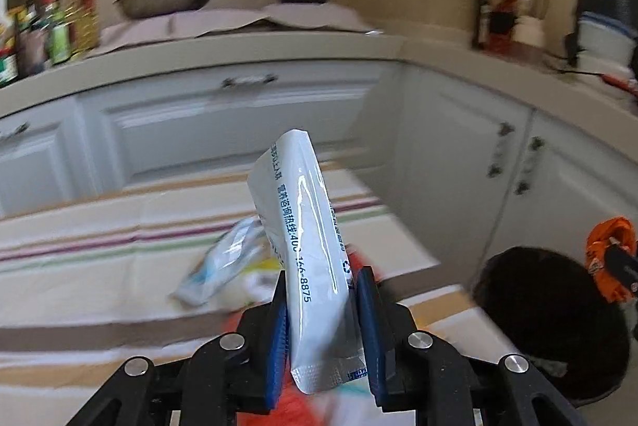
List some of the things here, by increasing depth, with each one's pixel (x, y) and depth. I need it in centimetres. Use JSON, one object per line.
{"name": "clear plastic packet", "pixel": [244, 244], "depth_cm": 28.6}
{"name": "black trash bin", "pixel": [548, 304], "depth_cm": 42.0}

